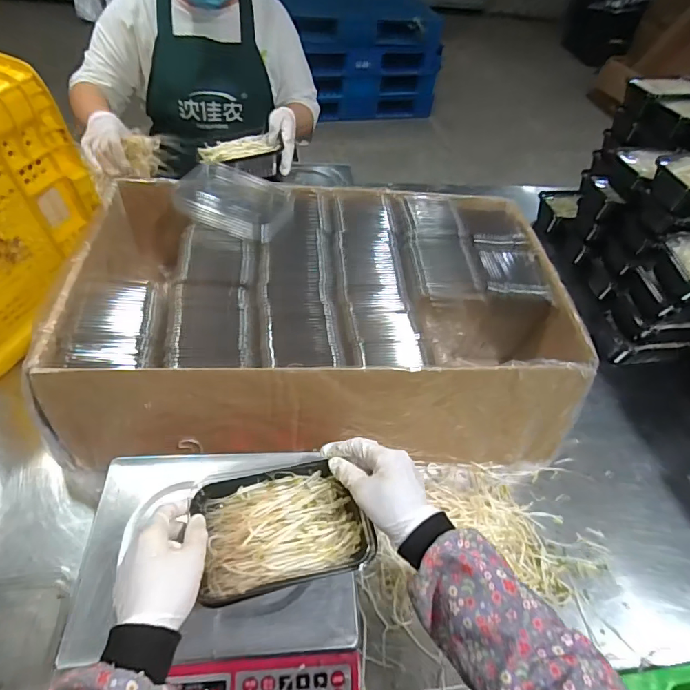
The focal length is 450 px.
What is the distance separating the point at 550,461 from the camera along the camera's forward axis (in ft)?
2.368

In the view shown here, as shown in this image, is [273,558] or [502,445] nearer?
[273,558]

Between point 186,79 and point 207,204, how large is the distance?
48.9 cm

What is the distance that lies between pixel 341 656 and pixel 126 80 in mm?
1209

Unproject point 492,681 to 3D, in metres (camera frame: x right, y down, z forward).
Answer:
(0.115, 0.263, 0.352)

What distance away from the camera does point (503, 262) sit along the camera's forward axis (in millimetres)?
761

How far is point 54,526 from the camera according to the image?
60.2 cm

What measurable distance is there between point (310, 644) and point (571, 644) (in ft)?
0.816

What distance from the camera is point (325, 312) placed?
663mm

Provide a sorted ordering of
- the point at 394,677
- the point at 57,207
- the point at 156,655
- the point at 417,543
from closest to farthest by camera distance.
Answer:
the point at 156,655, the point at 417,543, the point at 394,677, the point at 57,207

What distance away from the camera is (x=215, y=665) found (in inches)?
17.48

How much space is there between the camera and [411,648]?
557 mm

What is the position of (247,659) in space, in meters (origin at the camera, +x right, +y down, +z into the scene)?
(-0.098, 0.316, 0.453)

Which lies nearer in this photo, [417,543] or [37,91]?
[417,543]

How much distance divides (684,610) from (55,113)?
1.145 m

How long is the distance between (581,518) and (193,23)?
4.126 ft

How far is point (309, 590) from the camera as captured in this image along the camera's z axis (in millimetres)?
494

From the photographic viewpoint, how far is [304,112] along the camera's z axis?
1.141 metres

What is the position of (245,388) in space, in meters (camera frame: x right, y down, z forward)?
(-0.127, 0.056, 0.576)

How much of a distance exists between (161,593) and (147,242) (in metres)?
0.678

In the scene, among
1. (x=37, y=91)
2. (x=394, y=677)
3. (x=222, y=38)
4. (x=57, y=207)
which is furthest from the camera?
(x=222, y=38)

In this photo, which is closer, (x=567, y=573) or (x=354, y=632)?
(x=354, y=632)

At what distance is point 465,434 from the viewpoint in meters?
0.681
